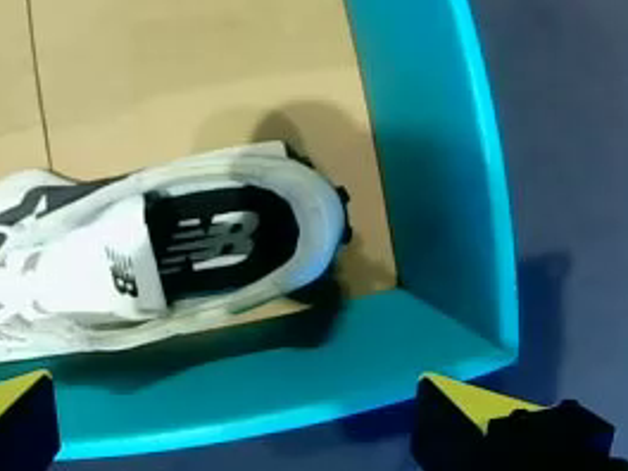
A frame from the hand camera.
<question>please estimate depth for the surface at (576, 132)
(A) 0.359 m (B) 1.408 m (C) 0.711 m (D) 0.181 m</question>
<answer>A</answer>
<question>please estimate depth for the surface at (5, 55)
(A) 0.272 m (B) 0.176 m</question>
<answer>A</answer>
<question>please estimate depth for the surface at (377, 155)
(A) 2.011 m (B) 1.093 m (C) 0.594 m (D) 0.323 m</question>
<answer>D</answer>
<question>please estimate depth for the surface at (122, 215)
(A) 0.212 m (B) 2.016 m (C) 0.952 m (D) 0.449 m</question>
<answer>A</answer>
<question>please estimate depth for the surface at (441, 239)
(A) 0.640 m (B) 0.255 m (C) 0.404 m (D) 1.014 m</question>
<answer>B</answer>
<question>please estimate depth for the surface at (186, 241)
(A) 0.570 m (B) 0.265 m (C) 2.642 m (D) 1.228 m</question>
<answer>B</answer>
